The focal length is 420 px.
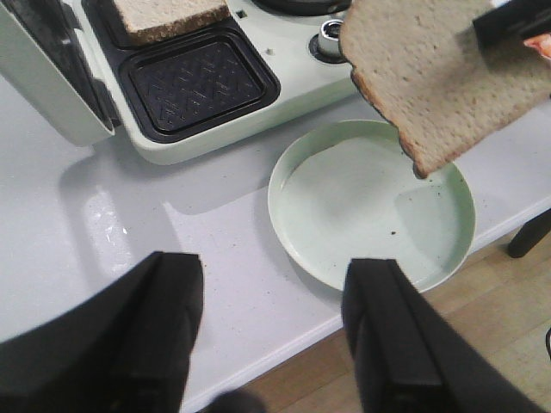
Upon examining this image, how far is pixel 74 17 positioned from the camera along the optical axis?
448mm

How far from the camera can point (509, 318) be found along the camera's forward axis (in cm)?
109.8

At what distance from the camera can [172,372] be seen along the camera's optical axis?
7.8cm

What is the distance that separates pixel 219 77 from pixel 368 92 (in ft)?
0.56

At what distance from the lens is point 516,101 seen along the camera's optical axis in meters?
0.28

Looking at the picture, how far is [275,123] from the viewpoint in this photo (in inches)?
16.34

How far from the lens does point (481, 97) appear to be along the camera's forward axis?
281 millimetres

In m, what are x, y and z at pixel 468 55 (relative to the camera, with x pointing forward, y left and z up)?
(0.282, -0.127, 0.087)

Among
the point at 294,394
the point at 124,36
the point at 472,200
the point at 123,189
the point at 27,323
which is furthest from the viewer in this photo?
the point at 294,394

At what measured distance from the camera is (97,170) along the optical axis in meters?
0.42

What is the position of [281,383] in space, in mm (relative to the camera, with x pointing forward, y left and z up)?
(1014, -13, -468)

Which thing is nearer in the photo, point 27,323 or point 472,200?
point 27,323

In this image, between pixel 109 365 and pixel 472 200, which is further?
pixel 472 200

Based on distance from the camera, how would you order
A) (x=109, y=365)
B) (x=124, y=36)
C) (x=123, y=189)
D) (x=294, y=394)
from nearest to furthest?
(x=109, y=365) < (x=123, y=189) < (x=124, y=36) < (x=294, y=394)

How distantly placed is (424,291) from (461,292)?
909 millimetres

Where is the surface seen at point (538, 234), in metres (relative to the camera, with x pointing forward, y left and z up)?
(1.060, -0.653, -0.117)

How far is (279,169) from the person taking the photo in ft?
1.31

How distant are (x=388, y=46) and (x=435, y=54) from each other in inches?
1.25

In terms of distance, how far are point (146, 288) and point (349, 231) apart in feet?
0.98

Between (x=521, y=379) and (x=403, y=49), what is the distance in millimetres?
1045

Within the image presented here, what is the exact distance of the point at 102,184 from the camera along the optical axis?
0.41 metres

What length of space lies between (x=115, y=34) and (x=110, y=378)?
439 millimetres

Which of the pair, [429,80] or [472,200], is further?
[472,200]
